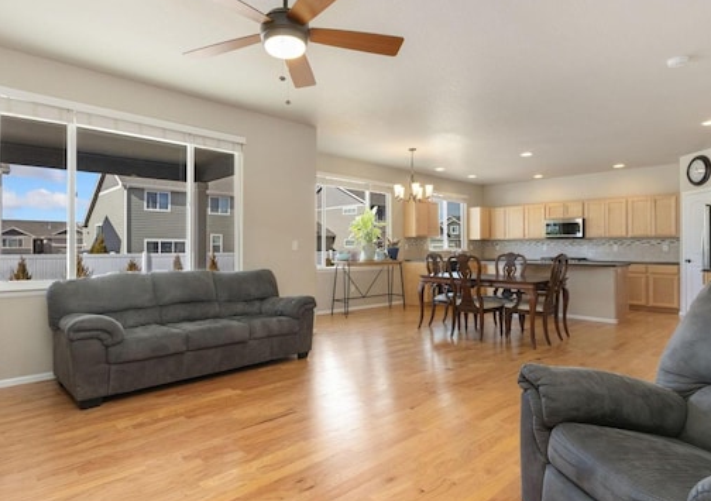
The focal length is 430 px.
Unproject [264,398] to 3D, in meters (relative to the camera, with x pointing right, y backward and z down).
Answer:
(-0.68, -3.09, 1.10)

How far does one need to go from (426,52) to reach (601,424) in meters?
3.02

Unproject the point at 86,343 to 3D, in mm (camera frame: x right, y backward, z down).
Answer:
(-1869, -2868, 648)

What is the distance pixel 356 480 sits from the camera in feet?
6.54

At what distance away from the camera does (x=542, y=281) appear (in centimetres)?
500

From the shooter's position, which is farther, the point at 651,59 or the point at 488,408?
the point at 651,59

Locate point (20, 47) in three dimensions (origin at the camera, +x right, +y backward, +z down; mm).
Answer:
(-2675, -3392, -1614)

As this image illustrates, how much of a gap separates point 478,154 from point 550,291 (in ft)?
10.0

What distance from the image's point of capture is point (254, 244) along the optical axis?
5.09 meters

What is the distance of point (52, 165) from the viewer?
12.3 ft

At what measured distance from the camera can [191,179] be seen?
15.2 ft

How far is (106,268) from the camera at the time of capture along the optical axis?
4068 millimetres

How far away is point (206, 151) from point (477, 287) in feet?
11.6

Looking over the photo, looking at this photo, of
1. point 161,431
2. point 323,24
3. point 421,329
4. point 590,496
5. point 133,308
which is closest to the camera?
point 590,496

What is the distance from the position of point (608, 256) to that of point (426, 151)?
471cm

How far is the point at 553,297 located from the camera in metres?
5.22

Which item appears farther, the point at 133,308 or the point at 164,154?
the point at 164,154

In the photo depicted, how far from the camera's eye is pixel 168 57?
3613mm

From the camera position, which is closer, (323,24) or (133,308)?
(323,24)

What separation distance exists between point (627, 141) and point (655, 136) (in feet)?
1.22

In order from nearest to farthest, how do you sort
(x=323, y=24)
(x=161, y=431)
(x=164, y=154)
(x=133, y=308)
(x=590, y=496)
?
(x=590, y=496) → (x=161, y=431) → (x=323, y=24) → (x=133, y=308) → (x=164, y=154)

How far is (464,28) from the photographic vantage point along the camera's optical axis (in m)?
3.21

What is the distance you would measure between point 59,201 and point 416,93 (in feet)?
11.7
